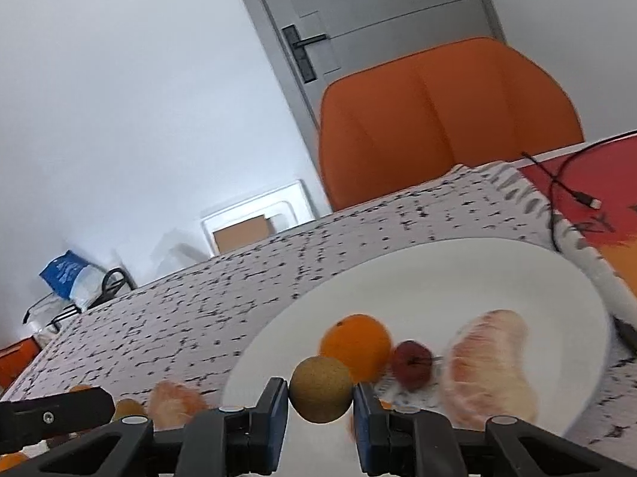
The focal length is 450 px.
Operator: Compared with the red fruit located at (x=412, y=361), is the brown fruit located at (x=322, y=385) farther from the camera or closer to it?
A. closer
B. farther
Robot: A
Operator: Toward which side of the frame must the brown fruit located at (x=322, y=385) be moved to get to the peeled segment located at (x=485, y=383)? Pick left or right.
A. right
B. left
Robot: A
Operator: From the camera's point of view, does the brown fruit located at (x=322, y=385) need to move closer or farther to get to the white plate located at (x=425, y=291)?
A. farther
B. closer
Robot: A
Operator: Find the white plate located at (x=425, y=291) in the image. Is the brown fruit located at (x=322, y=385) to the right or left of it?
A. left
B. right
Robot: A
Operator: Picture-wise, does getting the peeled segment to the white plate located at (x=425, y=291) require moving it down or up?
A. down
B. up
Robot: B
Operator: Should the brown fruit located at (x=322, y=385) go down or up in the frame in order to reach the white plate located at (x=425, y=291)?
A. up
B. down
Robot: A
